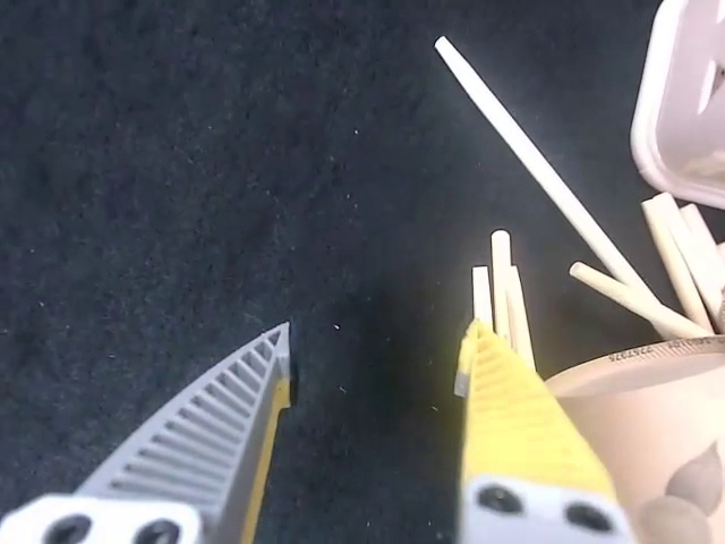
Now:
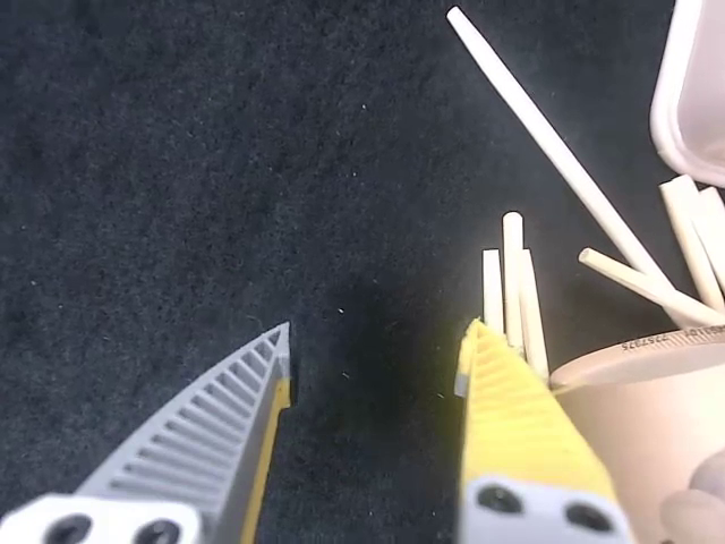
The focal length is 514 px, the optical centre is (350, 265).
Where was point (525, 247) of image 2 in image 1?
[512, 264]
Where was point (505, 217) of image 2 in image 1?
[494, 235]
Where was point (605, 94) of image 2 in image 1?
[586, 117]
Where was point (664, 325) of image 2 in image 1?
[649, 338]
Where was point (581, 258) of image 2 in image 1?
[572, 272]
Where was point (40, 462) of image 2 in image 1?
[48, 478]
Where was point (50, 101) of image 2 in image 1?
[58, 131]
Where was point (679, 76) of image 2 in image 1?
[657, 98]
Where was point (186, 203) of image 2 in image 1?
[188, 226]
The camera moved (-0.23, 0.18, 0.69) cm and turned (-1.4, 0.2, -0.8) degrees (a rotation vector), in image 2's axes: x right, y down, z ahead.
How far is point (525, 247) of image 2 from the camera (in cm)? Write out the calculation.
Match in image 1: (512, 264)
Lens distortion: small
Without the rotation = (512, 264) rotated by (1.4, -0.2, 0.8) degrees = (510, 254)
Shift in x = 510 - 525 = -15 px
Pixels from centre = 510 - 350 = 160 px
Depth = (focal length * move right - pixels from centre * move ahead) / shift = (514 * (-0.23) - 160 * 0.69) / (-15) = (-118.22 - 110.4) / (-15) = -228.62 / (-15) = 15.2 cm
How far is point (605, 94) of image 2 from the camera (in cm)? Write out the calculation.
Match in image 1: (586, 117)
Lens distortion: small
Without the rotation = (586, 117) rotated by (1.4, -0.2, 0.8) degrees = (588, 107)
Shift in x = 588 - 605 = -17 px
Pixels from centre = 588 - 350 = 238 px
Depth = (focal length * move right - pixels from centre * move ahead) / shift = (514 * (-0.23) - 238 * 0.69) / (-17) = (-118.22 - 164.22) / (-17) = -282.44 / (-17) = 16.6 cm
